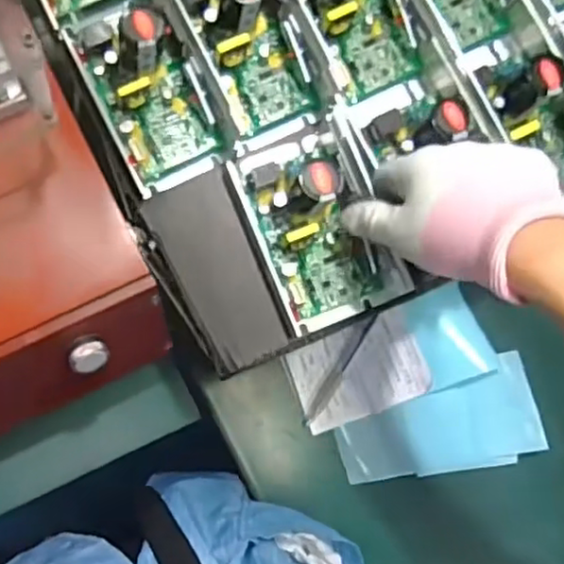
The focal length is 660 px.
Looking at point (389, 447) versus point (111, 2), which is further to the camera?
point (389, 447)

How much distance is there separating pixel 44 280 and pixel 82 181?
72 millimetres

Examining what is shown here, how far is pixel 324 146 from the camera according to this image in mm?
486

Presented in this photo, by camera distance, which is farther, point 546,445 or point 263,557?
point 546,445

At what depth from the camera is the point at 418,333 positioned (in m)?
0.631

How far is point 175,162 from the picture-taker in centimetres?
46.8

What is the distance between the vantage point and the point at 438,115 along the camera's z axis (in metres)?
0.463

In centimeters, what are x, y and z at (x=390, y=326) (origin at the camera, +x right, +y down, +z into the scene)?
(9.7, 4.4, 63.3)

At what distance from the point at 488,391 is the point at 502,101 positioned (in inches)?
10.38

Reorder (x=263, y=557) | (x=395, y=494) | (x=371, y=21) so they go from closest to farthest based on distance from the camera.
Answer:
1. (x=263, y=557)
2. (x=371, y=21)
3. (x=395, y=494)

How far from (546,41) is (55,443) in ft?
1.609

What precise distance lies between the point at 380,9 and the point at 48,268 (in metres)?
0.302

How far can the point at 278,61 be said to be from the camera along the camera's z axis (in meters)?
0.491

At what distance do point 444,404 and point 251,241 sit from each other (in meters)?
0.269

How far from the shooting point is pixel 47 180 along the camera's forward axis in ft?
1.434

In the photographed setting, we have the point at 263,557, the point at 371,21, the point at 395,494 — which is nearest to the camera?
the point at 263,557

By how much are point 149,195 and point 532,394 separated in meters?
0.396

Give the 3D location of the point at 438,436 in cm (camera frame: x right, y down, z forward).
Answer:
(14.0, 14.5, 62.3)

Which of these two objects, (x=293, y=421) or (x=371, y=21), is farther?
(x=293, y=421)

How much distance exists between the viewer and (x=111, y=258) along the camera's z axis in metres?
0.440

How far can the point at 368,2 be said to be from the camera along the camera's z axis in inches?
20.23

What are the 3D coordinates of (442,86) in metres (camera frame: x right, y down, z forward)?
(0.109, -0.136, 0.506)

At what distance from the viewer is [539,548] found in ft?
2.047
